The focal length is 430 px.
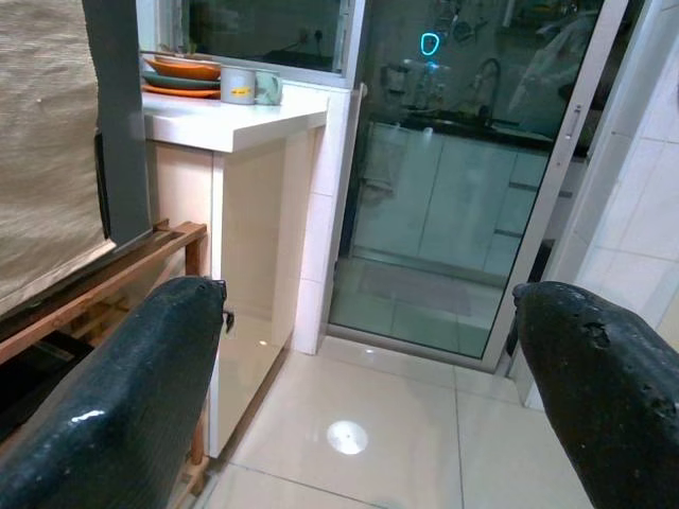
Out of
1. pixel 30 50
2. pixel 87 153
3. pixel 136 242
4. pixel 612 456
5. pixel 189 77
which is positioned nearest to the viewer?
pixel 612 456

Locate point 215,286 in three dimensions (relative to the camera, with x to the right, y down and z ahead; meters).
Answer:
(-0.027, 0.008, 0.094)

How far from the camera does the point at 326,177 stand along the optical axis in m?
1.136

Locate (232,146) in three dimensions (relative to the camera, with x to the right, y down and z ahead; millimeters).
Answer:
(-158, -153, 633)

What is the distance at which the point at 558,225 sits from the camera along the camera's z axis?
1.172 metres

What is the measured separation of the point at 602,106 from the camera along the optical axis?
3.465ft

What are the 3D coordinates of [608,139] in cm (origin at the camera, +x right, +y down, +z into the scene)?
(64.9, -26.8, 102.8)

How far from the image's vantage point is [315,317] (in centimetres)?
129.0

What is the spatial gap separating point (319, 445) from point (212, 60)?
1.026 m

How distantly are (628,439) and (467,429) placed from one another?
1.202 meters

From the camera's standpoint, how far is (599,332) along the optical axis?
0.072 m

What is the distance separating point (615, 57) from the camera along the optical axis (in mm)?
1017

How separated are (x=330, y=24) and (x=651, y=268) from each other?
0.994 metres

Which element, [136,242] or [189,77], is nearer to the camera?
[136,242]

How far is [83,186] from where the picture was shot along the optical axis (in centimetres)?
43.9

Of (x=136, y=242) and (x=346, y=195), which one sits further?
(x=346, y=195)

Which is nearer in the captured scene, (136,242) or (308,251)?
(136,242)

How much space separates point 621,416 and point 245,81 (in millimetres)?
994

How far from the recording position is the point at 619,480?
6.7 cm

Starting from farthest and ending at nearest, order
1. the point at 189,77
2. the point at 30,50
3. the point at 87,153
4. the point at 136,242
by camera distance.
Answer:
the point at 189,77 > the point at 136,242 > the point at 87,153 > the point at 30,50

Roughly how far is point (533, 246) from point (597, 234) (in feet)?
0.636

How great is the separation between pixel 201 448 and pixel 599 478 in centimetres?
91.6

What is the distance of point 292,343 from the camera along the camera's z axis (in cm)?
132.4
